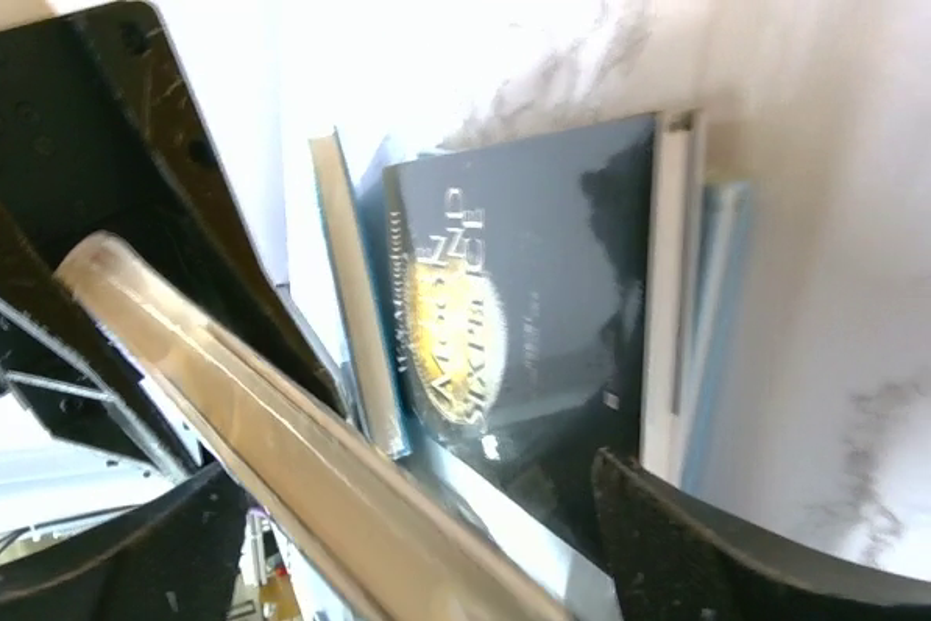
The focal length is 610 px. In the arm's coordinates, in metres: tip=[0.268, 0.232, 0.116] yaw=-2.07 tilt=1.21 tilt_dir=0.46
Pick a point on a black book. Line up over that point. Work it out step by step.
Black book: pixel (527, 245)
Spot straight below the gripper: (668, 410)
Offset right in the image ≈ -0.068 m
Offset up in the image ≈ 0.044 m
Image right, in the arm's axes = (cos(yaw), sin(yaw)) = (cos(-2.07), sin(-2.07)) = (-0.479, -0.878)
Image up, in the arm's axes = (-sin(yaw), cos(yaw)) = (0.878, -0.479)
Move = offset right × image right + offset up × image up = -0.068 × (-0.479, -0.878) + 0.044 × (0.878, -0.479) = (0.071, 0.039) m
Target = tip + move = (0.268, 0.232) + (0.071, 0.039) = (0.339, 0.271) m
Length of the move = √(0.071² + 0.039²) = 0.081 m
Lined up before the move (within 0.02 m)? 0.081 ≥ 0.02, so no
